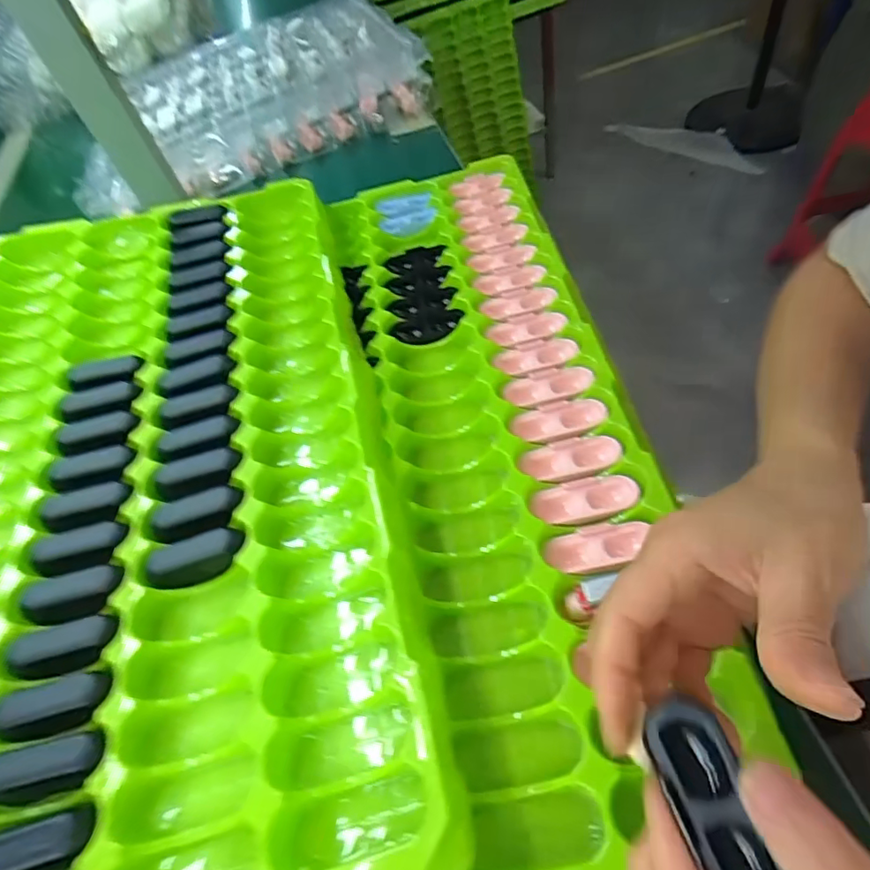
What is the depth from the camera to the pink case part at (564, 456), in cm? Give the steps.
Edge pixels: (521, 470), (622, 447)
Physical span across the line of sight ≈ 6.7 cm
Span in pixels = √((622 − 521)² + (470 − 447)²) = 104 px
Focal length ≈ 540 px
Distance = focal length × physical span ÷ span in pixels = 540 × 6.7 ÷ 104 = 34.8 cm
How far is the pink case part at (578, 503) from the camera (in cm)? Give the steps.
Edge pixels: (533, 513), (640, 488)
Physical span across the line of sight ≈ 6.8 cm
Span in pixels = √((640 − 533)² + (513 − 488)²) = 110 px
Distance = focal length × physical span ÷ span in pixels = 540 × 6.8 ÷ 110 = 33.4 cm
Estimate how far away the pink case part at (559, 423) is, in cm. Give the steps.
Edge pixels: (511, 431), (607, 409)
Physical span across the line of sight ≈ 6.8 cm
Span in pixels = √((607 − 511)² + (431 − 409)²) = 98 px
Distance = focal length × physical span ÷ span in pixels = 540 × 6.8 ÷ 98 = 37.5 cm
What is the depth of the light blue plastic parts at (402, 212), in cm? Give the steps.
Edge pixels: (376, 210), (436, 210)
Physical span across the line of sight ≈ 6.1 cm
Span in pixels = 436 − 376 = 60 px
Distance = focal length × physical span ÷ span in pixels = 540 × 6.1 ÷ 60 = 54.9 cm
